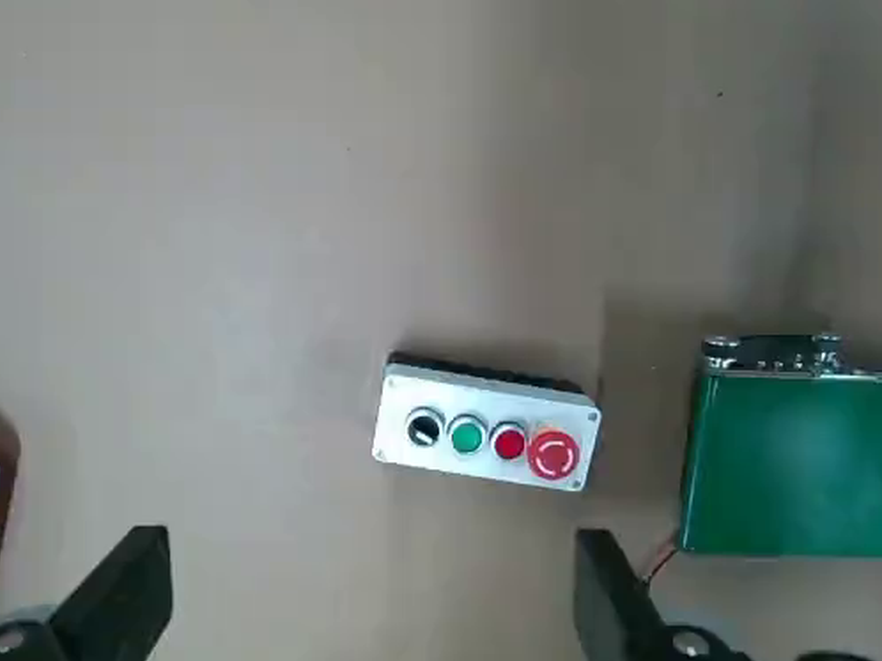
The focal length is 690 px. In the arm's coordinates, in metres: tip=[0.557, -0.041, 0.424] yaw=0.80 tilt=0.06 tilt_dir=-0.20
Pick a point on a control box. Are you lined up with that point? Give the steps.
Control box: pixel (459, 420)
Where the gripper would land: (394, 285)
Gap right in the picture ≈ 0.048 m
Gap up in the picture ≈ -0.094 m
Picture right, in the arm's axes = (cos(yaw), sin(yaw)) = (cos(0.80), sin(0.80)) = (0.697, 0.717)
Picture up, in the arm's axes = (-sin(yaw), cos(yaw)) = (-0.717, 0.697)
Move = gap right × picture right + gap up × picture up = 0.048 × (0.697, 0.717) + (-0.094) × (-0.717, 0.697) = (0.101, -0.031) m
Goal = tip + move = (0.557, -0.041) + (0.101, -0.031) = (0.658, -0.072) m
Distance to move = √(0.101² + (-0.031)²) = 0.106 m
Lined up (within 0.02 m)? 0.106 ≥ 0.02, so no
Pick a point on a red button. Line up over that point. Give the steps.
Red button: pixel (555, 452)
Where the gripper would land: (394, 285)
Gap right in the picture ≈ 0.119 m
Gap up in the picture ≈ -0.116 m
Picture right, in the arm's axes = (cos(yaw), sin(yaw)) = (cos(0.80), sin(0.80)) = (0.697, 0.717)
Picture up, in the arm's axes = (-sin(yaw), cos(yaw)) = (-0.717, 0.697)
Move = gap right × picture right + gap up × picture up = 0.119 × (0.697, 0.717) + (-0.116) × (-0.717, 0.697) = (0.166, 0.004) m
Goal = tip + move = (0.557, -0.041) + (0.166, 0.004) = (0.723, -0.037) m
Distance to move = √(0.166² + 0.004²) = 0.166 m
Already lined up (within 0.02 m)? 0.166 ≥ 0.02, so no
